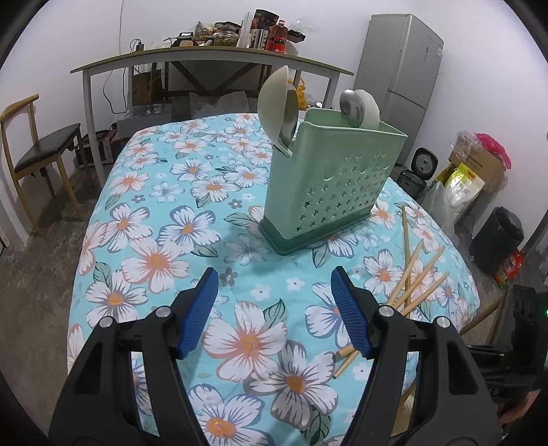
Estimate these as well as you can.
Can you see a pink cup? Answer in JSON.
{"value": false}
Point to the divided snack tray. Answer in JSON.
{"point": null}
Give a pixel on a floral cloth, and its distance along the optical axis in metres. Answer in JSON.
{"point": [154, 240], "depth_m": 0.198}
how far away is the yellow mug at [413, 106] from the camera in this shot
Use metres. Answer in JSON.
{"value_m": null}
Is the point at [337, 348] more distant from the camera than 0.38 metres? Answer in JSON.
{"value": false}
